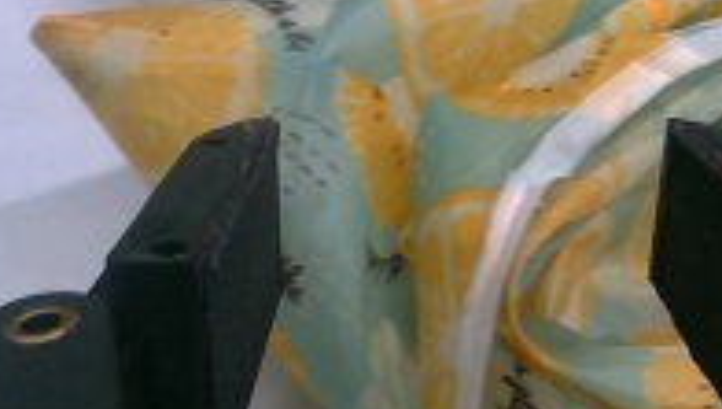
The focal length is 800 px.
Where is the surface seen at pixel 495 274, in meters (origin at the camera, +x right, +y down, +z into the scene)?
(0.021, 0.010, 0.122)

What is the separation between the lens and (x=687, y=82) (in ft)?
0.529

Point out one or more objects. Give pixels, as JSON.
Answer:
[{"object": "fabric bag", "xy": [609, 219]}]

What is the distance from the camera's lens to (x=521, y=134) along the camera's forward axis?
13.8 cm

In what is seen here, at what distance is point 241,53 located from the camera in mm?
143

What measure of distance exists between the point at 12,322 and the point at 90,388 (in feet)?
0.038

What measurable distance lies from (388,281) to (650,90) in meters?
0.060

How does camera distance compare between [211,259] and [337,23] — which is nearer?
[211,259]

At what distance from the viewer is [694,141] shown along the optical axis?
0.289 feet

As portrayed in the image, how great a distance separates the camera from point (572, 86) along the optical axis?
0.483ft

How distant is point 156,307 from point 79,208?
5.98 inches

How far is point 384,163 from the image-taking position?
0.490 ft

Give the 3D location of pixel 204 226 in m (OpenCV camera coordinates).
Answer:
(-0.014, 0.002, 0.074)

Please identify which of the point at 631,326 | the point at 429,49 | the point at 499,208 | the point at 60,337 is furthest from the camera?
the point at 631,326

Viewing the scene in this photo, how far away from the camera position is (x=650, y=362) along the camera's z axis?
5.59 inches

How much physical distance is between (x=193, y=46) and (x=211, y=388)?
8.6 centimetres

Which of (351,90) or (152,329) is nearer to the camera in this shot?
(152,329)

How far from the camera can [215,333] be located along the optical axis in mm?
72
